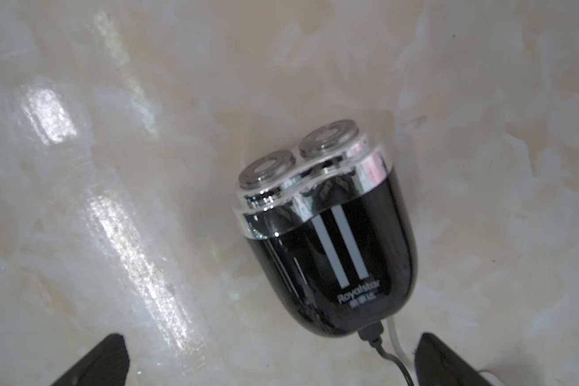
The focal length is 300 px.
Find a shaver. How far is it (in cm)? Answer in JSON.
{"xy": [318, 206], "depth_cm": 9.0}
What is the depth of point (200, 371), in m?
0.147
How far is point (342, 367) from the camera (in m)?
0.153
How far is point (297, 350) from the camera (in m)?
0.148
